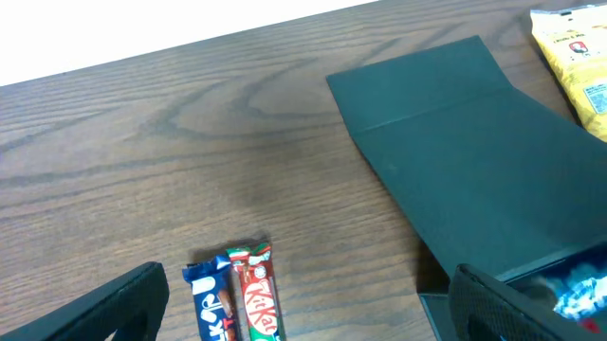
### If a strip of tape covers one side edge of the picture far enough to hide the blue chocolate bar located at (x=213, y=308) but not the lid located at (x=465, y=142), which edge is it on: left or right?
left

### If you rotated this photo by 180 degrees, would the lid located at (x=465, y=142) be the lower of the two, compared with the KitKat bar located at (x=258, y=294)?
yes

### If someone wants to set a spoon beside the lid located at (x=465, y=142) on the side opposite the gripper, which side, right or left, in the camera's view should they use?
right

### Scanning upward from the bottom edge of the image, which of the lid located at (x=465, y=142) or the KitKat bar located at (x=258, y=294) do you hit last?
the lid

